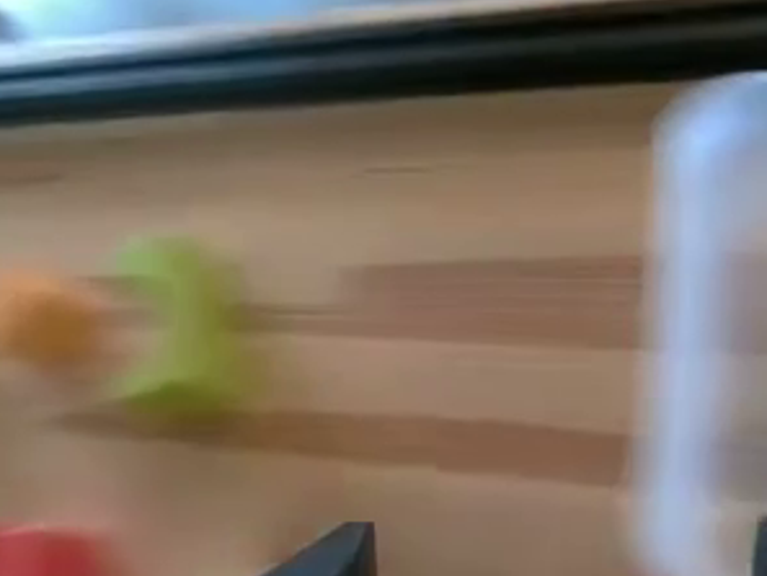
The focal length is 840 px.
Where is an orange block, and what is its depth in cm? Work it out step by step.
Pixel: (40, 308)
Edge pixels: (40, 272), (40, 368)
Apparent size = 368 - 272 = 96 px
Real size ≈ 3.9 cm
Distance = focal length × real size / apparent size = 840 × 3.9 / 96 = 34.1 cm
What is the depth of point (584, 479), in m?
0.260
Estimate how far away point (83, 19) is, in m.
0.392
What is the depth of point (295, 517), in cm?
28.7
